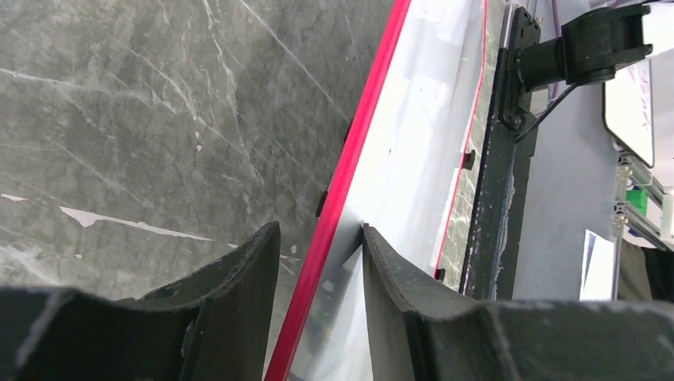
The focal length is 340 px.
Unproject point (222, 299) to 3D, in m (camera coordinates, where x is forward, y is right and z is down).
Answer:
(0.074, -0.025, 0.023)

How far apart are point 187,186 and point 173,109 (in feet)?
0.198

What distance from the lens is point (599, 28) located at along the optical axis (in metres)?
0.420

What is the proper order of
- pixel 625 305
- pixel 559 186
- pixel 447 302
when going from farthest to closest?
pixel 559 186, pixel 447 302, pixel 625 305

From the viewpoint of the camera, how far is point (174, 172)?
0.263 metres

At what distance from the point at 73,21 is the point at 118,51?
3.0cm

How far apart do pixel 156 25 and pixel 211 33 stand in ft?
0.136

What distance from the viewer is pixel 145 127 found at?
25.2 centimetres

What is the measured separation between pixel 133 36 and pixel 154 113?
57mm

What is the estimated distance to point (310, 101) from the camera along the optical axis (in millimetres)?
331

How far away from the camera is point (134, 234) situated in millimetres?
247

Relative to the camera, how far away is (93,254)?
0.233 meters

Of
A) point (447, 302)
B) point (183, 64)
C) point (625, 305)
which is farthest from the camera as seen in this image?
point (183, 64)

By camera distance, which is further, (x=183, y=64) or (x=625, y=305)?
(x=183, y=64)

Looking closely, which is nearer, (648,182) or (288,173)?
(288,173)

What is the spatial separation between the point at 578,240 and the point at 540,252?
6.09 inches

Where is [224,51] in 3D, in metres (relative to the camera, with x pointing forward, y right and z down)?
(0.286, -0.094, -0.119)

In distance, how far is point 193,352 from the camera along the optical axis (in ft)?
0.197

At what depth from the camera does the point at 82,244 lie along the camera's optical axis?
0.230m

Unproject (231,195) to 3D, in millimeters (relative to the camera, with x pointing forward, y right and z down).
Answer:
(288, -87, 3)

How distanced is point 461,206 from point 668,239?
0.817 meters

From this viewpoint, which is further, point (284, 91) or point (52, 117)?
point (284, 91)

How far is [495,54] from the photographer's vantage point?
51.5 cm
